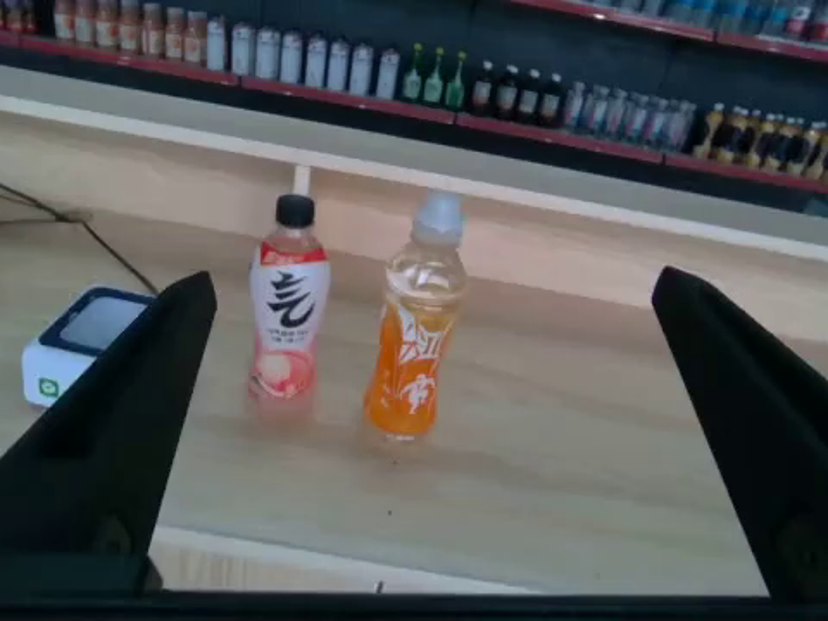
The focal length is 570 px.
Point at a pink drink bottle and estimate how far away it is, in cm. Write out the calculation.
Location: (288, 306)
Endpoints: (252, 297), (326, 297)
Apparent span = 326 - 252 = 74 px
Physical span ~ 5.5 cm
Distance from the camera = focal length * physical span / apparent span = 570 * 5.5 / 74 = 42.4 cm
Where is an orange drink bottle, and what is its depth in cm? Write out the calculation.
Location: (416, 323)
Endpoints: (384, 308), (455, 322)
Apparent span = sqrt((455 - 384)**2 + (322 - 308)**2) = 72 px
Physical span ~ 5.4 cm
Distance from the camera = focal length * physical span / apparent span = 570 * 5.4 / 72 = 42.8 cm
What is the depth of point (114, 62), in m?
2.087
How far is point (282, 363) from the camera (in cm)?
44.5
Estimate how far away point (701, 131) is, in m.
2.017
